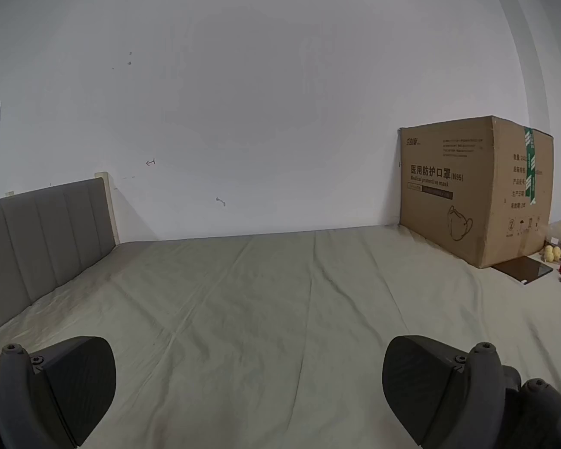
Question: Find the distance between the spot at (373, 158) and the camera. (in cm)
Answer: about 113.1 centimeters

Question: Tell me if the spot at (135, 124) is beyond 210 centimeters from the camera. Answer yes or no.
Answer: no

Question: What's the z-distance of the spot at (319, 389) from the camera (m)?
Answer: about 0.328 meters

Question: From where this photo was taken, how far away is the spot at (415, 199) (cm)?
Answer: about 105.7 centimeters

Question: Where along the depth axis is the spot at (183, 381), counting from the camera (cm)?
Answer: about 33.4 centimeters

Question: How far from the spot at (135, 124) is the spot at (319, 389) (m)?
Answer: about 1.234 meters

